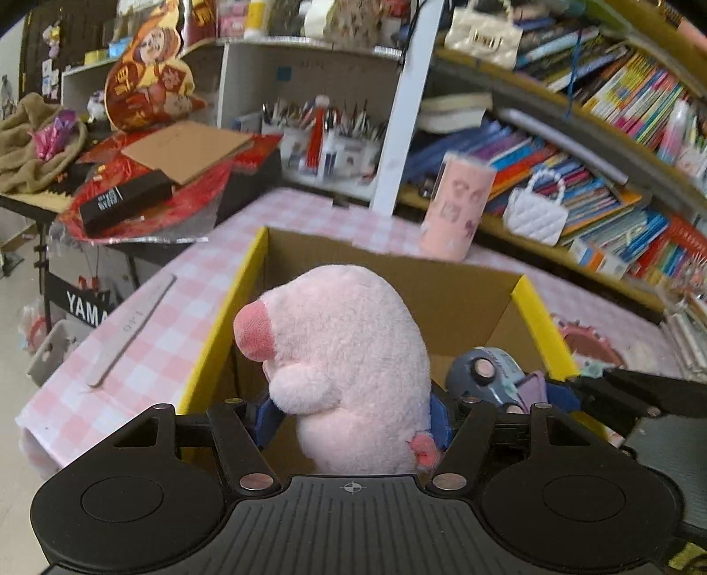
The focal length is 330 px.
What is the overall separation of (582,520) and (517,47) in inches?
24.85

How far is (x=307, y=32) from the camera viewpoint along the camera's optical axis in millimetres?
408

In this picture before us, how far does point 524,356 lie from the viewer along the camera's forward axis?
0.255 metres

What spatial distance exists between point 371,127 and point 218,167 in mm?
405

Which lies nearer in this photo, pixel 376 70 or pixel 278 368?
pixel 278 368

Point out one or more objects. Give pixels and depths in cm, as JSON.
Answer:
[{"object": "flat stick", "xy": [130, 329], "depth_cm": 29.3}, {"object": "stuffed toy", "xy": [349, 367], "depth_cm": 11.8}, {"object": "box", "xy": [442, 283], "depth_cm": 29.0}, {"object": "tall cup", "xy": [455, 205], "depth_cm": 46.8}]

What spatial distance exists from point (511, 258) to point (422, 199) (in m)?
0.222

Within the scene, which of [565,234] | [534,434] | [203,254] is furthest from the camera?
[565,234]

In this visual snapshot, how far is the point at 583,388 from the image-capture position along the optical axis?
0.480ft

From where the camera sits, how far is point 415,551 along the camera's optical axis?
1.64 inches

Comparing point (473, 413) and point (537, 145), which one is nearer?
point (473, 413)

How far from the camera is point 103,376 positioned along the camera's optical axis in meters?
0.242

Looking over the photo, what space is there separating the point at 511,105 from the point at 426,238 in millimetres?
357

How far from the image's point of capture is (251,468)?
0.212ft

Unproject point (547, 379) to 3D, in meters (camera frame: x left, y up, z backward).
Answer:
(-0.114, -0.043, -0.169)

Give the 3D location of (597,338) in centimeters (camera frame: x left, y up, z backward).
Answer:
(-42.0, -5.6, -45.7)

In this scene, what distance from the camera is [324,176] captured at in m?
0.690

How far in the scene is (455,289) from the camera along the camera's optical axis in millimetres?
293
